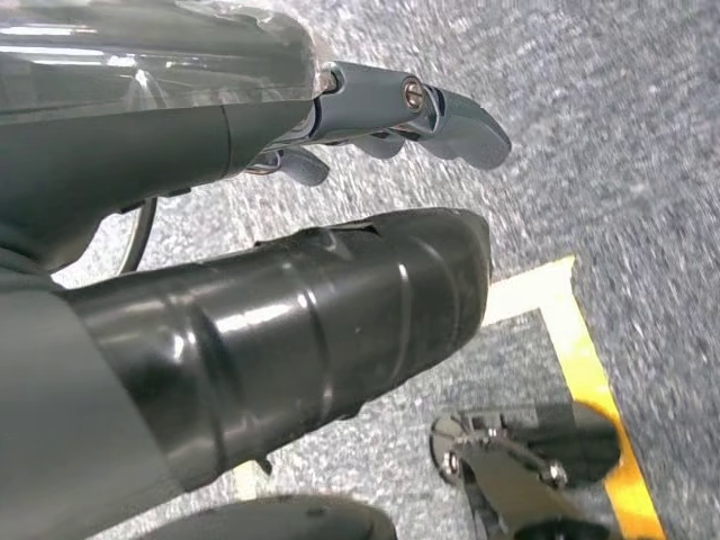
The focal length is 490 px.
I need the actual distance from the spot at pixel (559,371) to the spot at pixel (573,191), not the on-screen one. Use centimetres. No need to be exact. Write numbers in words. twenty-two centimetres
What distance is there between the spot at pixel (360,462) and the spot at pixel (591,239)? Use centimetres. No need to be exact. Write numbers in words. forty-six centimetres
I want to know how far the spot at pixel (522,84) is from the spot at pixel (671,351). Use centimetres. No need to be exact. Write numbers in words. thirty-seven centimetres
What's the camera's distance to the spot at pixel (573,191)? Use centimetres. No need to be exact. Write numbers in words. fifty-eight centimetres
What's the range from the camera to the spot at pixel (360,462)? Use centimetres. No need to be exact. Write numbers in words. seventy-three centimetres
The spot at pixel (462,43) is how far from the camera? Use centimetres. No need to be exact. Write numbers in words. sixty-five centimetres
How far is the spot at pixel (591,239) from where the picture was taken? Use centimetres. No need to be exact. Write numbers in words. fifty-seven centimetres
